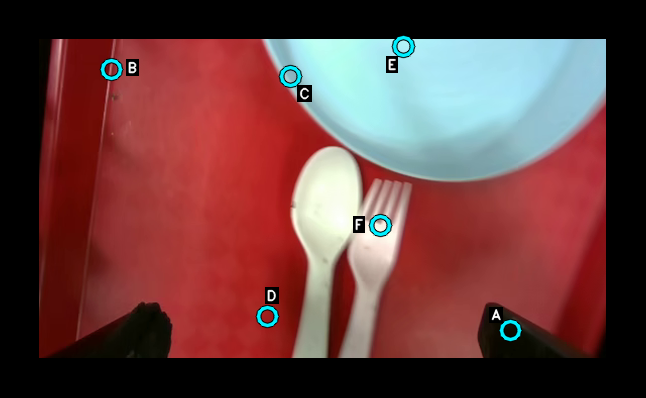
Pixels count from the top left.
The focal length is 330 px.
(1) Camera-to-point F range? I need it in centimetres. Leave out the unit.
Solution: 16.6
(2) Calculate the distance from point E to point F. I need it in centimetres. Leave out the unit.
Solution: 8.8
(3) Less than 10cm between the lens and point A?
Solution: Yes
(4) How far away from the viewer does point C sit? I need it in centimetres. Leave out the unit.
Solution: 13.9
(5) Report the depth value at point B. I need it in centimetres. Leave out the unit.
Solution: 14.3
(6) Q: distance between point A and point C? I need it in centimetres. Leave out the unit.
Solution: 11.9
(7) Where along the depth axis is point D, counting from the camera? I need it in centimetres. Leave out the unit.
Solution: 17.1
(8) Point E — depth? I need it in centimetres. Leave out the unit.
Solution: 15.8
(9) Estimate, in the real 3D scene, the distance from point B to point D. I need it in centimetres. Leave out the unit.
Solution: 13.7
